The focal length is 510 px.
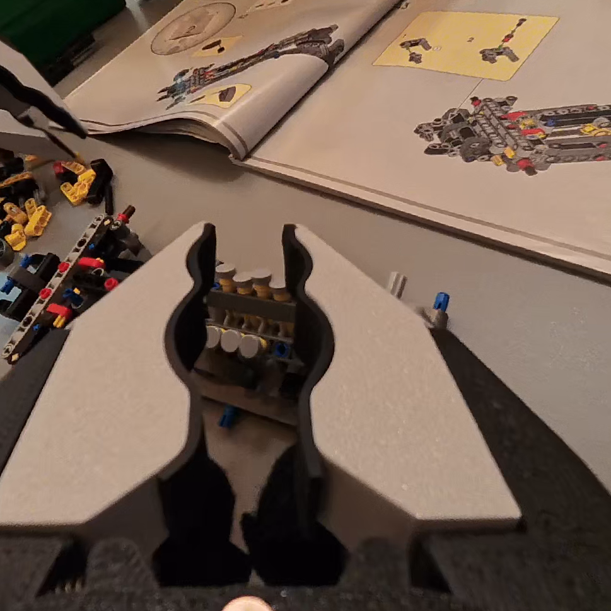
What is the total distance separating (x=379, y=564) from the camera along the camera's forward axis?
0.199 feet

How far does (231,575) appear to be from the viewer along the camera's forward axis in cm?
16.5

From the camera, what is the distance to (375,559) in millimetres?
61

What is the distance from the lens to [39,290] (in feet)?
0.844

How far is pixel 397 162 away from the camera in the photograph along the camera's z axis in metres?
0.253

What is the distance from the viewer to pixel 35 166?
38.2cm

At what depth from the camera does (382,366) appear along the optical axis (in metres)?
0.089

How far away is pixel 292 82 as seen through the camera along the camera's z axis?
0.298 meters

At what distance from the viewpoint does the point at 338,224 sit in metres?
0.244
